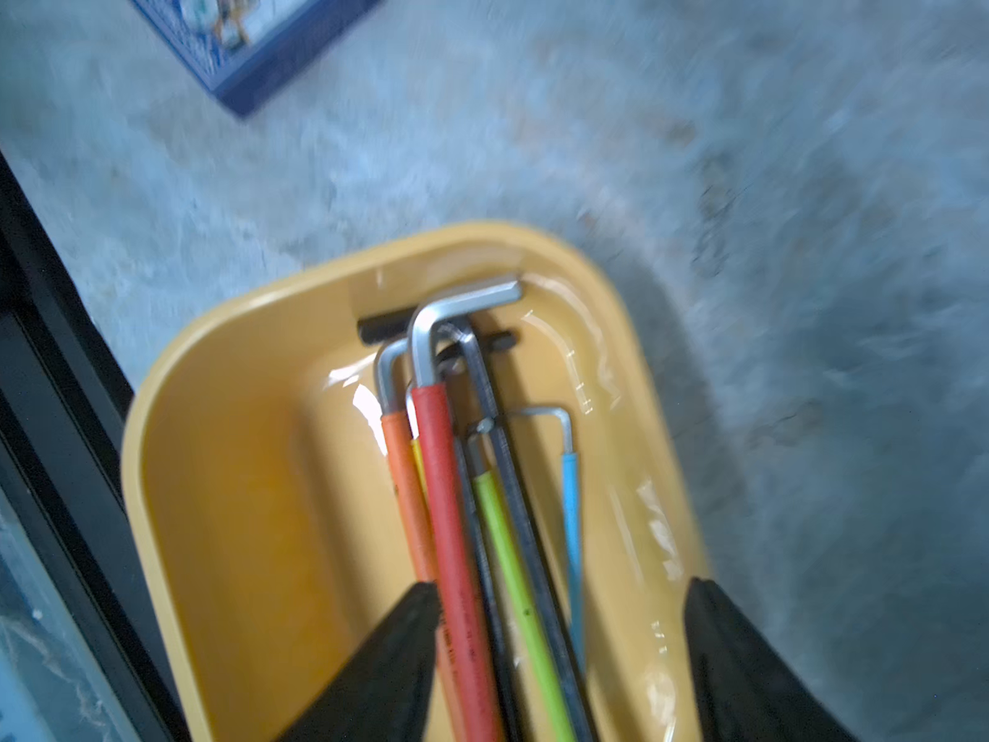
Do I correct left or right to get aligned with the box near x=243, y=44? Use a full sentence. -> For alignment with the box near x=243, y=44, the direction of travel is left.
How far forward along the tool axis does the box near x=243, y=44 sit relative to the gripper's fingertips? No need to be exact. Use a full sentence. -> Moving straight along its axis, the tool tip reaches the level of the box near x=243, y=44 after 16 cm.
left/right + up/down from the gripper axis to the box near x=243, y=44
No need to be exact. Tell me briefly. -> Shift 14 cm to the left and 12 cm up.
